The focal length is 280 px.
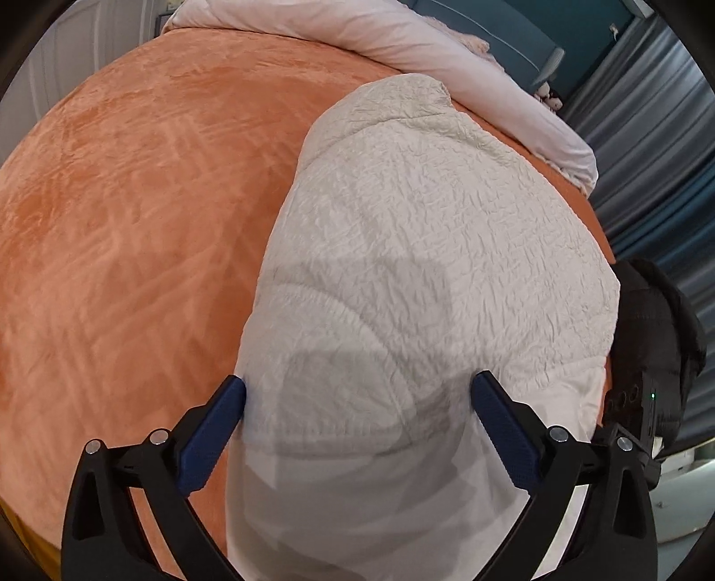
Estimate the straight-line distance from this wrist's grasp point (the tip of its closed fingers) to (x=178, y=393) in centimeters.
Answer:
13.0

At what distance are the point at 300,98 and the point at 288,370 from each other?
42.7cm

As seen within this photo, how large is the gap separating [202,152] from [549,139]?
1036 mm

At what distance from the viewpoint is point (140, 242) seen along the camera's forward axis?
0.593 feet

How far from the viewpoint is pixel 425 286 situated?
0.401 ft

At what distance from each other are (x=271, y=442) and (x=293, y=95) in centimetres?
46.0

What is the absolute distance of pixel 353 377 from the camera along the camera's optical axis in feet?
0.350

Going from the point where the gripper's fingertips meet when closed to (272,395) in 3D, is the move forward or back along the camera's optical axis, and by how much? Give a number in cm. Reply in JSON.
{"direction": "back", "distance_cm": 2.8}

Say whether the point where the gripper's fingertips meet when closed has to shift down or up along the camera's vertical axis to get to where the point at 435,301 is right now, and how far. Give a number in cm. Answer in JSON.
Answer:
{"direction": "up", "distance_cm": 3.4}

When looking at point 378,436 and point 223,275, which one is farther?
point 223,275

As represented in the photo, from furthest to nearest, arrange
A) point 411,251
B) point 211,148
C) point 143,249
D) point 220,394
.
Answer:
point 211,148, point 143,249, point 411,251, point 220,394

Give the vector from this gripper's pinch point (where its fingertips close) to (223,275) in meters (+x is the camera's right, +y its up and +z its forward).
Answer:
(-0.107, 0.054, 0.070)

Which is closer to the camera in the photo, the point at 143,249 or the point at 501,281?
the point at 501,281

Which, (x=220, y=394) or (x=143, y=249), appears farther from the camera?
(x=143, y=249)

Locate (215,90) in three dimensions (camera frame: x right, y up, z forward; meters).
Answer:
(-0.223, 0.327, 0.295)

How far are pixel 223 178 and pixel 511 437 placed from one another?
30.0cm

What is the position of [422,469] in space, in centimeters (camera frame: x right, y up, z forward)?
(2.8, -7.4, 10.2)

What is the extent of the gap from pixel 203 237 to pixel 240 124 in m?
0.185

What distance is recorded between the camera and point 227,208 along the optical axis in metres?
0.225

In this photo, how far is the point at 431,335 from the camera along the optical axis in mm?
116

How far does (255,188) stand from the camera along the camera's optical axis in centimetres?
24.5

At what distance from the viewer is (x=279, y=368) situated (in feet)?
0.350

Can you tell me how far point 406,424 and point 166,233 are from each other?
234 millimetres

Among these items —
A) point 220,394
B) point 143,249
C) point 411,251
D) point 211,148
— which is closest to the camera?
point 220,394

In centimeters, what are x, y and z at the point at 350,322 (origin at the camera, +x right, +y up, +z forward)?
(-0.3, -0.9, 11.5)

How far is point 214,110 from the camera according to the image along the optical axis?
274 mm

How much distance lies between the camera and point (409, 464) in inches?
4.02
